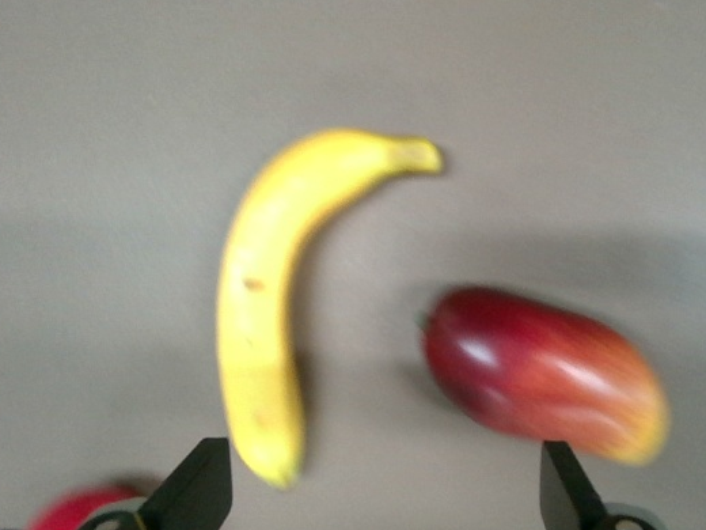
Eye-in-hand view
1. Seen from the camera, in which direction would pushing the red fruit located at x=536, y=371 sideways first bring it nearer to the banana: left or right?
left
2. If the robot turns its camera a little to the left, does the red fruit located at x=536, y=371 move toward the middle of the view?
no
